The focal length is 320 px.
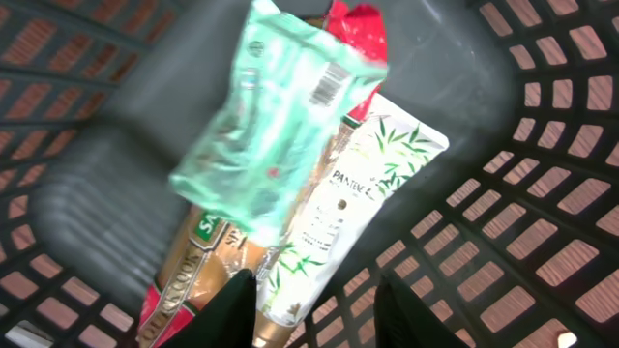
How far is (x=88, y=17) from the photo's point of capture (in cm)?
14.8

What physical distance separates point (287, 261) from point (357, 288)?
0.076 metres

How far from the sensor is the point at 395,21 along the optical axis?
0.743 ft

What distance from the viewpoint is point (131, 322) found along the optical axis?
0.262 metres

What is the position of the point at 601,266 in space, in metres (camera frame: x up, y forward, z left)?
(-0.042, 0.144, -0.134)

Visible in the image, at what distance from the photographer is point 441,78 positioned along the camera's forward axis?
0.240m

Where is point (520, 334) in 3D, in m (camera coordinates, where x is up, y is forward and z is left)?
(-0.077, 0.150, -0.101)

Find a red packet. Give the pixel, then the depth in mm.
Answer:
(358, 24), 163 mm

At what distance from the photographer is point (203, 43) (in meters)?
0.226

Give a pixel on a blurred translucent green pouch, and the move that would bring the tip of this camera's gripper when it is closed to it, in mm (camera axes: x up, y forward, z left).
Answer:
[276, 116], offset (64, 70, 18)

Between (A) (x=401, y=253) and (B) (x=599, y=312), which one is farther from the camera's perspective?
(A) (x=401, y=253)

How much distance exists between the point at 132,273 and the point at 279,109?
0.695 feet

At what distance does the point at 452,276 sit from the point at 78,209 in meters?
0.289

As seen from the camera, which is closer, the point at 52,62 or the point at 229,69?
the point at 52,62

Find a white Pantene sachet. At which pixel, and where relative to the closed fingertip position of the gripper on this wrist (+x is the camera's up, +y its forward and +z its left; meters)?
[358, 194], offset (0.020, 0.121, -0.033)

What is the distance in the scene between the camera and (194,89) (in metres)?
0.235

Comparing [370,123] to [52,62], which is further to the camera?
[370,123]

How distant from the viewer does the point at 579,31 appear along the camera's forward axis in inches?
6.58

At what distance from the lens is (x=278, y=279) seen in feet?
0.695

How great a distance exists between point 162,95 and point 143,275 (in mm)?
156
